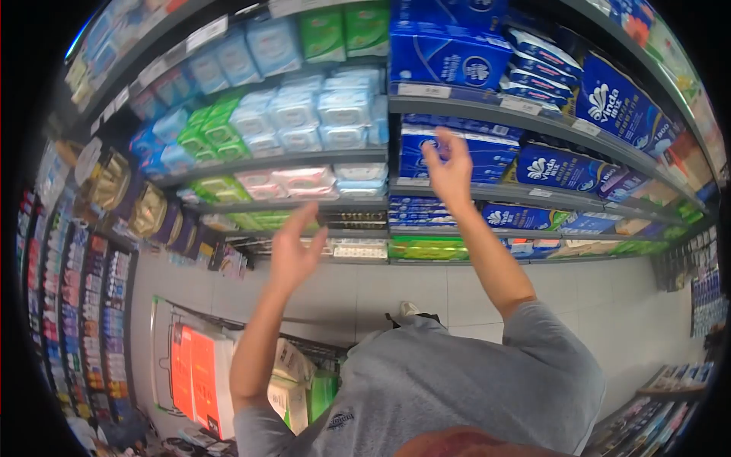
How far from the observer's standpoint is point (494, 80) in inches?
12.87

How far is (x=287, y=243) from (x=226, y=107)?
18.99 inches

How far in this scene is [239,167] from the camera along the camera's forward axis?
64.0cm

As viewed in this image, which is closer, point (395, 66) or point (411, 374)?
point (411, 374)

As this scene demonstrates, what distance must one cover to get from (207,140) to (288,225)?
463 millimetres

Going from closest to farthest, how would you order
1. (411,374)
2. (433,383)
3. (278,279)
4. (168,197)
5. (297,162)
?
(433,383) < (411,374) < (278,279) < (297,162) < (168,197)

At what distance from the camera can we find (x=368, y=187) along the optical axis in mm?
741

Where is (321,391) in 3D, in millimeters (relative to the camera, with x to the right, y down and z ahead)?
(-180, 503, 647)

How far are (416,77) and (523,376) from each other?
0.484 meters

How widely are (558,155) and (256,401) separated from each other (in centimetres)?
96.9

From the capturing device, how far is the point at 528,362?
0.196m

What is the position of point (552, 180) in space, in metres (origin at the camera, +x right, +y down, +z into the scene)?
(0.626, -0.208, 0.646)

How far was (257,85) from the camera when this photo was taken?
0.495 m

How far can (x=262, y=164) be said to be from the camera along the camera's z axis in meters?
0.641

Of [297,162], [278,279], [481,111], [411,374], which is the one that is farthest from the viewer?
[297,162]

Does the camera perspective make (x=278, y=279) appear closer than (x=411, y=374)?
No

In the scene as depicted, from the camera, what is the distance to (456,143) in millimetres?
354

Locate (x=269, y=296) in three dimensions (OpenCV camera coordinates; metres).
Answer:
(-0.158, 0.084, 0.315)

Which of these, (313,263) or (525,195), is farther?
(525,195)

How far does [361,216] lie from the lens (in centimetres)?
101.8

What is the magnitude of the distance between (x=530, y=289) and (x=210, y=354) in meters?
0.844

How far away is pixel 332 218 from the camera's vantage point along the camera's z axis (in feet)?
3.359

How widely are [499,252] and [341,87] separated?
474 millimetres
